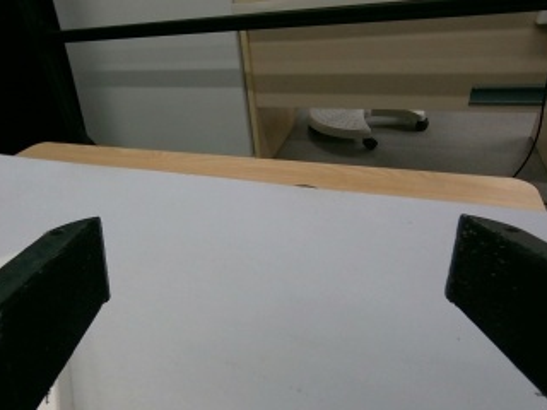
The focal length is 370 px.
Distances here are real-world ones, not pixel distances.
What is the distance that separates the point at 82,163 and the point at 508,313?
621mm

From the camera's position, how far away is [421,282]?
0.300m

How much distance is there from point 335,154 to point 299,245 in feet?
4.763

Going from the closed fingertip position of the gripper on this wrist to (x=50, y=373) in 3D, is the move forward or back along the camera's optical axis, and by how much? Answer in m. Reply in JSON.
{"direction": "back", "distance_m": 0.044}

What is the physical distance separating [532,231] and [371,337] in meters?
0.190

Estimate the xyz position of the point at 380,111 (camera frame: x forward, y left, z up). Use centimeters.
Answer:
(204.9, -57.0, 50.2)

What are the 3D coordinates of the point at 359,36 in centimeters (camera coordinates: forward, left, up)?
(126.9, -28.7, 56.6)

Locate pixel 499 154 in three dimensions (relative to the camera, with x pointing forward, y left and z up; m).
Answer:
(1.629, -0.945, 0.212)

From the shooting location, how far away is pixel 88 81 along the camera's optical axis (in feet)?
5.155

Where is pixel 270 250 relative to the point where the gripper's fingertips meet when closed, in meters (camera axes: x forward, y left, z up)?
(0.232, 0.003, -0.035)

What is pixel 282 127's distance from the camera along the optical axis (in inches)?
73.15

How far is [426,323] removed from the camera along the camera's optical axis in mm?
268

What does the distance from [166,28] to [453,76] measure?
3.020 ft

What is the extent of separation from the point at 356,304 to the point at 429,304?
52 millimetres

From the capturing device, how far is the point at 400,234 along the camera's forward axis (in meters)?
0.351

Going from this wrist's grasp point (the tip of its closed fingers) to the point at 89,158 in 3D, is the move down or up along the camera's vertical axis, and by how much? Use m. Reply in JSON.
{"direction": "up", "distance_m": 0.085}

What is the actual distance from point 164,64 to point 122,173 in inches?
44.05

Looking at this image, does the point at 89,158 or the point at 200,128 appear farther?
the point at 200,128

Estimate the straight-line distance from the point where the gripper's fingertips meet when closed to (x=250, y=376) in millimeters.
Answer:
167

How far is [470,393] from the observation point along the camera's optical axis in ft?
0.741

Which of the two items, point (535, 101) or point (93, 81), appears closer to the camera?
point (535, 101)

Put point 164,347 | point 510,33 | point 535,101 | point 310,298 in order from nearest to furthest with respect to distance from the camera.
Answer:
1. point 164,347
2. point 310,298
3. point 510,33
4. point 535,101

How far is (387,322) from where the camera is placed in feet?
0.891

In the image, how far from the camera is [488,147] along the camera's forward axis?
1693 mm

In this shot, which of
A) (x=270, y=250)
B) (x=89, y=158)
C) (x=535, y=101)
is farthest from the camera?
(x=535, y=101)

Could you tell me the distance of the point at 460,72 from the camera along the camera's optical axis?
1.248m

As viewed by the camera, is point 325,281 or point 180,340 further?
point 325,281
